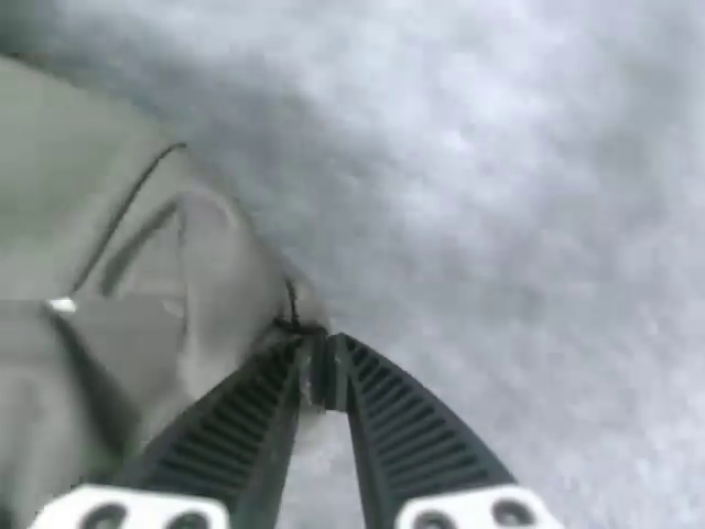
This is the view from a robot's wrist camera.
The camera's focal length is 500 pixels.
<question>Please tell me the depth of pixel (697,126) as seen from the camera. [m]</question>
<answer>About 0.164 meters from the camera.</answer>
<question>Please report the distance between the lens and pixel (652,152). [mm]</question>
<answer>The depth is 165 millimeters.</answer>
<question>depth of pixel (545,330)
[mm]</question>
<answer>Roughly 181 millimeters from the viewpoint.</answer>
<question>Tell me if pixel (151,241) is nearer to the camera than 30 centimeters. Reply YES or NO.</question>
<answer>YES</answer>
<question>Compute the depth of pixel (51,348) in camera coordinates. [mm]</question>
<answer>The depth is 148 millimeters.</answer>
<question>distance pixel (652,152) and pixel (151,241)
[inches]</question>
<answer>They're about 6.3 inches apart.</answer>
